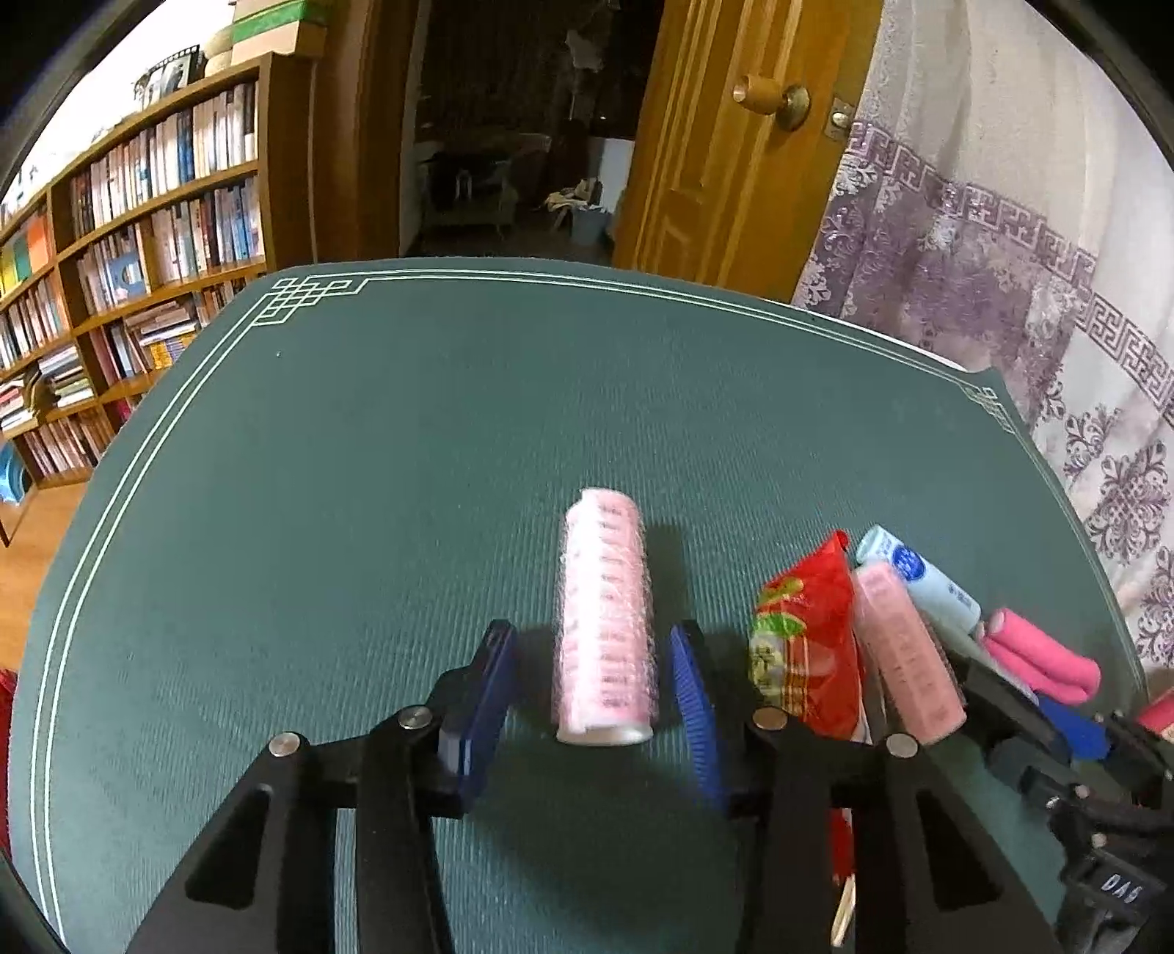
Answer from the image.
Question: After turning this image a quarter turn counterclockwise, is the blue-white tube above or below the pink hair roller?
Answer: above

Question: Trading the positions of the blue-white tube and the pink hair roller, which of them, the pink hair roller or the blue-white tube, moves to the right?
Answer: the pink hair roller

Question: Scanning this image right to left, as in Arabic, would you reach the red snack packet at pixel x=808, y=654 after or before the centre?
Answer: before

